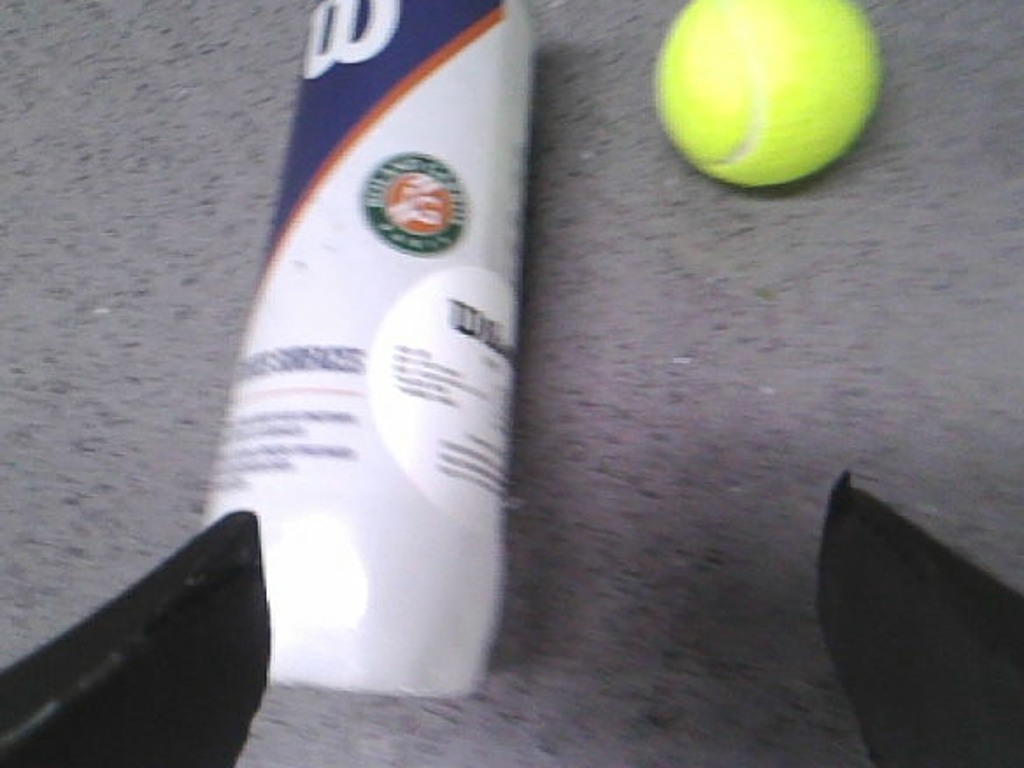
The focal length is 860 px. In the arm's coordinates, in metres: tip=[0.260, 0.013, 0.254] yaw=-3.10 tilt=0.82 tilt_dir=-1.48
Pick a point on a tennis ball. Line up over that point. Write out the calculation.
Tennis ball: at (768, 62)
Going straight down, the gripper lands at: (577, 665)
Gap right in the image ≈ 0.063 m
Gap up in the image ≈ 0.157 m
Image right, in the arm's axes = (cos(yaw), sin(yaw)) = (cos(-3.10), sin(-3.10)) = (-0.999, -0.042)
Image up, in the arm's axes = (-sin(yaw), cos(yaw)) = (0.042, -0.999)
Move = gap right × image right + gap up × image up = 0.063 × (-0.999, -0.042) + 0.157 × (0.042, -0.999) = (-0.056, -0.159) m
New position = tip + move = (0.260, 0.013) + (-0.056, -0.159) = (0.204, -0.146) m
Distance to move = √((-0.056)² + (-0.159)²) = 0.169 m
Already lined up (within 0.02 m)? 0.169 ≥ 0.02, so no
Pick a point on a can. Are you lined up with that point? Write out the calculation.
Can: at (367, 439)
Going straight down, the gripper lands at: (577, 665)
Gap right in the image ≈ -0.045 m
Gap up in the image ≈ 0.043 m
Image right, in the arm's axes = (cos(yaw), sin(yaw)) = (cos(-3.10), sin(-3.10)) = (-0.999, -0.042)
Image up, in the arm's axes = (-sin(yaw), cos(yaw)) = (0.042, -0.999)
Move = gap right × image right + gap up × image up = -0.045 × (-0.999, -0.042) + 0.043 × (0.042, -0.999) = (0.047, -0.041) m
New position = tip + move = (0.260, 0.013) + (0.047, -0.041) = (0.307, -0.028) m
Distance to move = √(0.047² + (-0.041)²) = 0.062 m
Lined up (within 0.02 m)? 0.062 ≥ 0.02, so no
